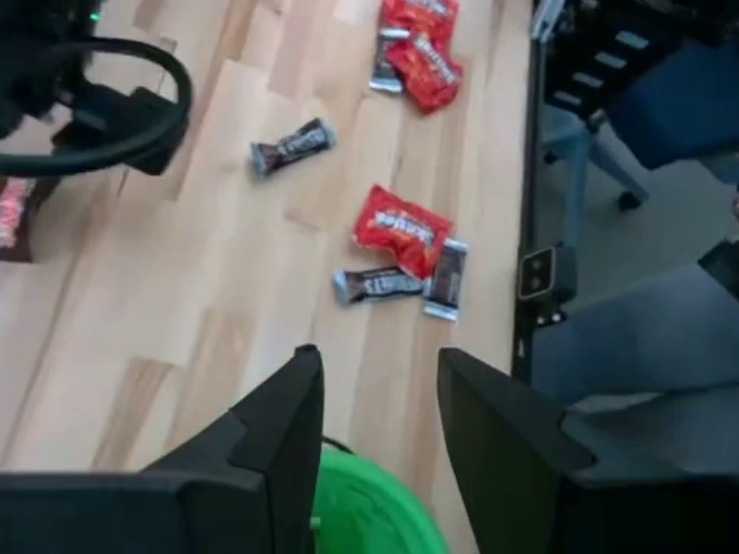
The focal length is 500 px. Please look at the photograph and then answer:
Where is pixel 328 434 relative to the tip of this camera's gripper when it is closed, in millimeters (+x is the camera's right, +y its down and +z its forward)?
(-35, 104, 278)

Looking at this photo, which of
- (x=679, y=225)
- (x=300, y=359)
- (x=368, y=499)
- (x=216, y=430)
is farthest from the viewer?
(x=679, y=225)

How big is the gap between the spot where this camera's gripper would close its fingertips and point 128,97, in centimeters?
27.4

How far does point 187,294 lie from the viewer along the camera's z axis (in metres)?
0.383

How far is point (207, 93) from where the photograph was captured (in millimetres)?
441

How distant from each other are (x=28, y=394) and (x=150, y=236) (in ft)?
0.468

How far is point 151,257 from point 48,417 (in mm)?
135

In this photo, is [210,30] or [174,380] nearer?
[174,380]

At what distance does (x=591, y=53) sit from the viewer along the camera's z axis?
728 millimetres

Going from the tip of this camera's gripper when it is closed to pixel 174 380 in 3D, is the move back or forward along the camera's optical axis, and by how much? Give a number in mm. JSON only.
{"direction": "forward", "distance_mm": 252}

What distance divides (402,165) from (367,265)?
11.2cm

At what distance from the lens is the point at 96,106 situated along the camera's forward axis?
0.936 ft

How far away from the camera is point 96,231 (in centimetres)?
37.4

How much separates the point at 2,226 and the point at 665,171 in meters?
2.065

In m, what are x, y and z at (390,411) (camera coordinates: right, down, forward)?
(0.016, 0.111, 0.410)

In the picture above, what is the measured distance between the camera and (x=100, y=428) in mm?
336

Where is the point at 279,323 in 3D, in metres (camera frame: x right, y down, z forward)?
(-0.074, 0.038, 0.401)

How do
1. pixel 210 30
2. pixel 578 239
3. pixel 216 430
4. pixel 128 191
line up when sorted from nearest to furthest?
pixel 216 430, pixel 128 191, pixel 210 30, pixel 578 239

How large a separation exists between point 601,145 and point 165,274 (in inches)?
59.68

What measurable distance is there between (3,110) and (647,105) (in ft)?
3.905

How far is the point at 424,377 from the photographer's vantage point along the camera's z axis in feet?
1.407

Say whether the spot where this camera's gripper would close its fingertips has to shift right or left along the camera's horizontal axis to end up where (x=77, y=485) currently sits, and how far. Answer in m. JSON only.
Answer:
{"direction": "left", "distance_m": 0.024}

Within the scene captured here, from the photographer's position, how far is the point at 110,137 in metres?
0.284

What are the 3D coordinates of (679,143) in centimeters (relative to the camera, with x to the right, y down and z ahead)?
(65.3, -28.1, 109.2)

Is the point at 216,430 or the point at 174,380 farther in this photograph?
the point at 174,380

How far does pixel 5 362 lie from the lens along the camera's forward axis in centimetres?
32.8

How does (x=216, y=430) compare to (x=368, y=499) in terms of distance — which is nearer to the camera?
(x=216, y=430)
